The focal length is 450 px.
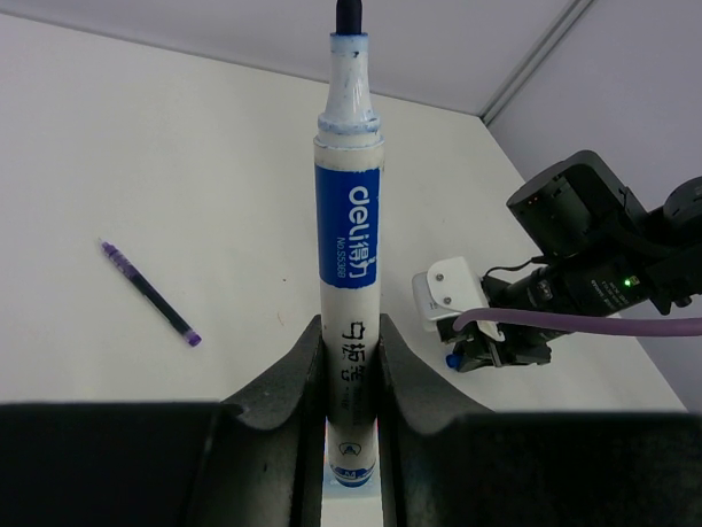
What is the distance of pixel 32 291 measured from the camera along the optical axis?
0.329m

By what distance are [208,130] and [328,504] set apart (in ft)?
1.345

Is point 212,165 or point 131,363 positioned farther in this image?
point 212,165

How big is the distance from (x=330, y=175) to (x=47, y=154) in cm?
41.9

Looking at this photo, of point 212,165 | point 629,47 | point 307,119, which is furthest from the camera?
point 629,47

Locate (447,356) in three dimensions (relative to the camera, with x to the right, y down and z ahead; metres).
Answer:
(0.103, 0.099, 0.476)

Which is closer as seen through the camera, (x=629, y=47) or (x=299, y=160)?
(x=299, y=160)

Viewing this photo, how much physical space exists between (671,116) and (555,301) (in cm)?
56.2

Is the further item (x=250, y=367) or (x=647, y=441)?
(x=250, y=367)

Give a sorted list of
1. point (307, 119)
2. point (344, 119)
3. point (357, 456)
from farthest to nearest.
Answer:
point (307, 119), point (357, 456), point (344, 119)

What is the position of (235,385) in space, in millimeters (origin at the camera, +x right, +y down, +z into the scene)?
(-92, 98, 359)

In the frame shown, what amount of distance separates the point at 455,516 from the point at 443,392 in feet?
0.157

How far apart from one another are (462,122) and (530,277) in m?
0.573

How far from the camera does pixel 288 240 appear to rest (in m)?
0.476

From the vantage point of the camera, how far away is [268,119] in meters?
0.584

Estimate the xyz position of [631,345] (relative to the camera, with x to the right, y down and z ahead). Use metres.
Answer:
(0.431, 0.125, 0.678)

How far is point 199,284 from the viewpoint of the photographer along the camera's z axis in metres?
0.397

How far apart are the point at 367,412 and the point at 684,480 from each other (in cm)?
9.9

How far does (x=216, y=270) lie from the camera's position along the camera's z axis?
0.413 metres

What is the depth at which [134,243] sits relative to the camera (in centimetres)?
39.1

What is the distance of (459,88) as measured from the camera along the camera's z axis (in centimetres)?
88.3

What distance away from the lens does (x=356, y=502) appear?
348mm

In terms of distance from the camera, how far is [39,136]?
0.411 m
